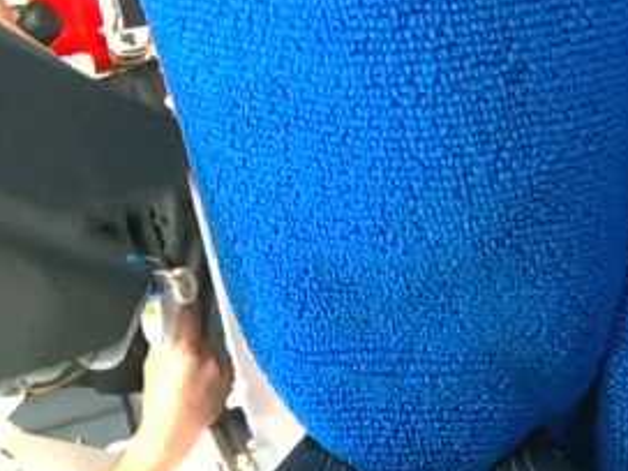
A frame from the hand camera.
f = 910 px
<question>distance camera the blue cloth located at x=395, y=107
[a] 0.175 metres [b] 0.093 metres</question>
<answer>b</answer>
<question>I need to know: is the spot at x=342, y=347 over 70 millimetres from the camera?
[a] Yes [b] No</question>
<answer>a</answer>
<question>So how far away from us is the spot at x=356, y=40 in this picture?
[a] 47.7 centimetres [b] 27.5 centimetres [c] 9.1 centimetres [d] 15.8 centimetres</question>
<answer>c</answer>
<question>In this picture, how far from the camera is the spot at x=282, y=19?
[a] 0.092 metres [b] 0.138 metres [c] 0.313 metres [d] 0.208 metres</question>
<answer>a</answer>
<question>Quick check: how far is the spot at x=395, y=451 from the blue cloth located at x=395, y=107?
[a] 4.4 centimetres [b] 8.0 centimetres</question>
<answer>a</answer>
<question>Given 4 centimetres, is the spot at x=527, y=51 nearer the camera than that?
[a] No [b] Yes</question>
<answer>a</answer>
